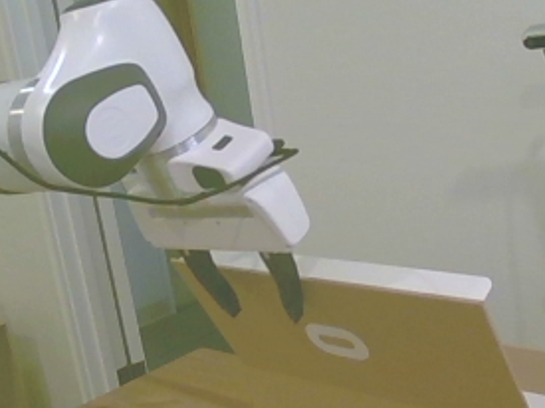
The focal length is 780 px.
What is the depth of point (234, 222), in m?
0.72
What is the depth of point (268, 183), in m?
0.68
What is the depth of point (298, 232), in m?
0.70
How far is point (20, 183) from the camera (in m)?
0.64
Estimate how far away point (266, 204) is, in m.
0.68
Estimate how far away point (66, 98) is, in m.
0.58
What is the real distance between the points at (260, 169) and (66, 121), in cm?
17.6
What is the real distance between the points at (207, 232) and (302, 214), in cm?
10.6
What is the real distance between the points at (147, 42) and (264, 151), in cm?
13.1
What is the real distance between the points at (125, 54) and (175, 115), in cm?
6.7
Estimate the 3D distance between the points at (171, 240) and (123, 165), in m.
0.19
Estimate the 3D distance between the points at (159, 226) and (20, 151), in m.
0.20
